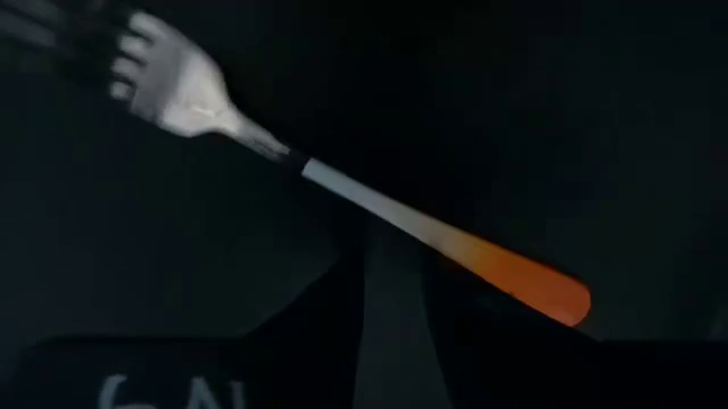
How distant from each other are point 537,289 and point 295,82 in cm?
9.6

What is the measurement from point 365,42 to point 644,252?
0.11 metres

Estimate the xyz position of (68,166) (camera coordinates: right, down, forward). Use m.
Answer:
(-0.082, -0.011, 0.100)

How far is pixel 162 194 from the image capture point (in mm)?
104

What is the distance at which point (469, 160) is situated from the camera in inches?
4.21

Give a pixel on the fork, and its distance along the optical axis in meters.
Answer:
(370, 201), 0.106 meters

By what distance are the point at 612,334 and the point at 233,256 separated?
0.13m

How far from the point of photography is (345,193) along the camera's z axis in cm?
10.5

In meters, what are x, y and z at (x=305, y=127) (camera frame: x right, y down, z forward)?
(-0.017, -0.022, 0.102)

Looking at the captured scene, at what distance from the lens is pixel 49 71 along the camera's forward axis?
3.56 inches

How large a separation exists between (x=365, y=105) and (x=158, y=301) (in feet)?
0.29

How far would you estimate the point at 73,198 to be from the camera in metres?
0.10

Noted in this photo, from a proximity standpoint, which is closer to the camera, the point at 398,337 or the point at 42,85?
the point at 42,85

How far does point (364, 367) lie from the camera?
0.12 metres

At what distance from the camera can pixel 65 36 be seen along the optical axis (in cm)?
8.7

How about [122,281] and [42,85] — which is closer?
[42,85]

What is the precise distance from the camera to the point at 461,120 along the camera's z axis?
0.341 feet
